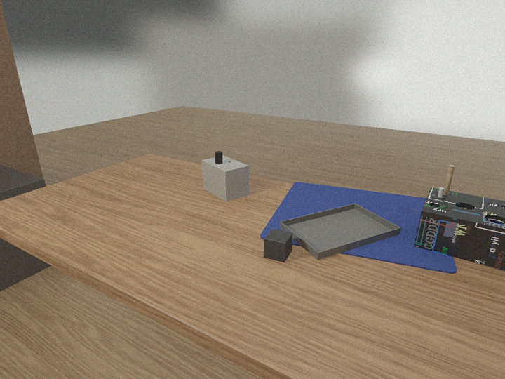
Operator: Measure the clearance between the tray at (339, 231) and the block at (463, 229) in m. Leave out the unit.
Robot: 0.029
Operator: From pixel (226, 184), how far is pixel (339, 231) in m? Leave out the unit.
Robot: 0.266
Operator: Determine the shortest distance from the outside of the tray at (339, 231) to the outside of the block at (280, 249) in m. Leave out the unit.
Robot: 0.022
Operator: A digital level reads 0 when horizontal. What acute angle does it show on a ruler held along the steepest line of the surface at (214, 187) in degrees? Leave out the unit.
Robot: 90
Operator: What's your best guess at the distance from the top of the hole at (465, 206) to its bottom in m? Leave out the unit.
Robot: 0.011
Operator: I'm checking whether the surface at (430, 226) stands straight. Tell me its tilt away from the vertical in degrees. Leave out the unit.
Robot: 0
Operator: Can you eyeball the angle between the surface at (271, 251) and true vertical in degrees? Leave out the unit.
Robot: 0
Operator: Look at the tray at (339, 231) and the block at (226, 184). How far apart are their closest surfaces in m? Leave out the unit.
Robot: 0.167
